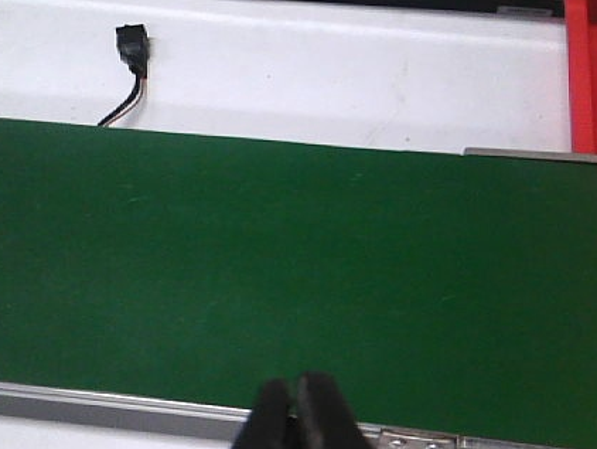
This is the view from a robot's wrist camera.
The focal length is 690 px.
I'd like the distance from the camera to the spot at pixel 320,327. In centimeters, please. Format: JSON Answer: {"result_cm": 32.9}
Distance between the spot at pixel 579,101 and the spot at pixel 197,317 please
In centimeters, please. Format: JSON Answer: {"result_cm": 27.0}
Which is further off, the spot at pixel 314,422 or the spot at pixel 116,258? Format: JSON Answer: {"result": "spot at pixel 116,258"}
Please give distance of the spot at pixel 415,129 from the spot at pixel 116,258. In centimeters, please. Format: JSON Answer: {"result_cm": 22.0}
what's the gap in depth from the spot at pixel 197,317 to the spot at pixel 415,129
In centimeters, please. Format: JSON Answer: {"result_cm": 13.2}
